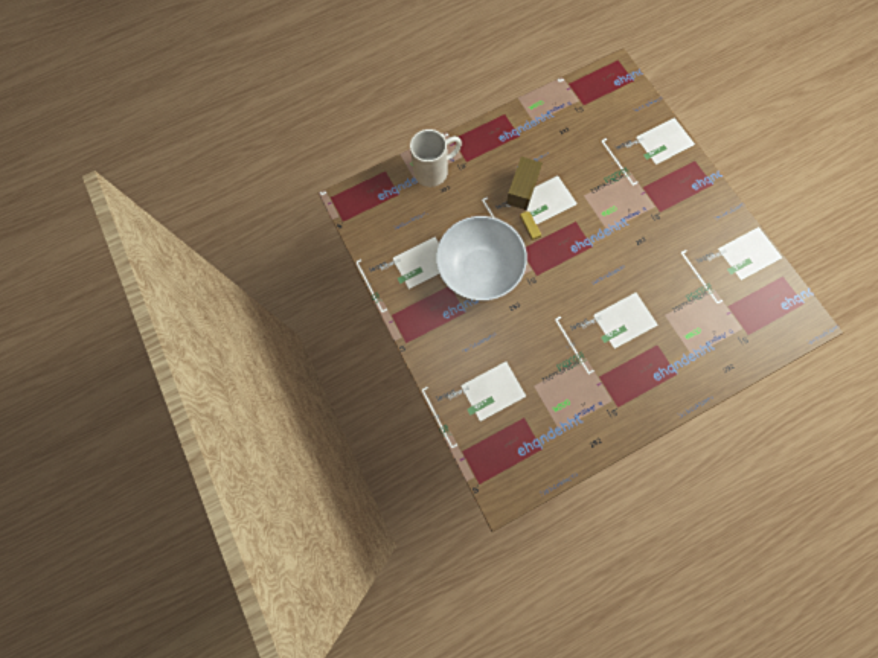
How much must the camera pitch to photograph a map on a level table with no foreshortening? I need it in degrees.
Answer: 14
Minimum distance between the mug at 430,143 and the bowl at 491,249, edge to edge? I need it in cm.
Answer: 12
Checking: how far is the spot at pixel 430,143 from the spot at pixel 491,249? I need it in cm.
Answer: 25
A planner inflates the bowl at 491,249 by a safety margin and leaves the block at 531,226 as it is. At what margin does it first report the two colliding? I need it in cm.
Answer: 4
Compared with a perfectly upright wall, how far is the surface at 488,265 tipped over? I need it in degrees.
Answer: 90
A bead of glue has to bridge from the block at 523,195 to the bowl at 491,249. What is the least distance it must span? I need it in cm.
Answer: 6
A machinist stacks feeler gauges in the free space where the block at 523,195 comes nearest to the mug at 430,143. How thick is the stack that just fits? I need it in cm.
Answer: 12
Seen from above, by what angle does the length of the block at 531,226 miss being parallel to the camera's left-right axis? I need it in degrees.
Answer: 67
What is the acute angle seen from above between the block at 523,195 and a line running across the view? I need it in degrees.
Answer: 71
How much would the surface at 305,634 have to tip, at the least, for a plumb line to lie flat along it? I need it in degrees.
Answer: 0
